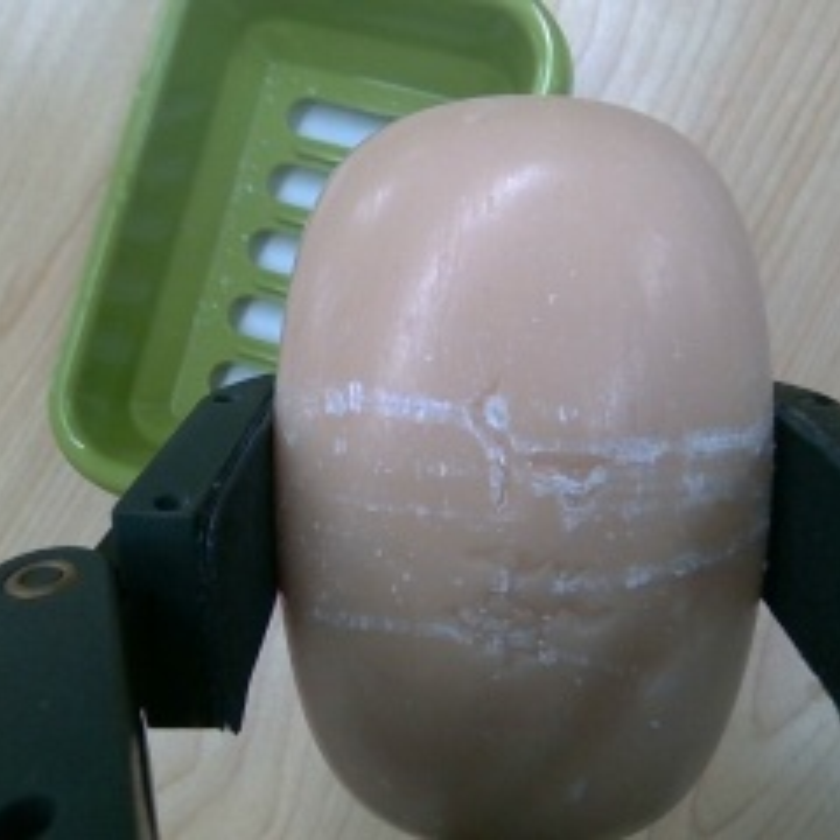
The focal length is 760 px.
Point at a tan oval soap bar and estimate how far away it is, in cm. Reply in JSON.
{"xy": [523, 418], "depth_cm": 6.7}
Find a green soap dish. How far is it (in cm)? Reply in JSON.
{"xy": [281, 78], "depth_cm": 18.9}
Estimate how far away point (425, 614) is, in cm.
7.1
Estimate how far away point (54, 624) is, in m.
0.063
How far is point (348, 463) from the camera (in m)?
0.072
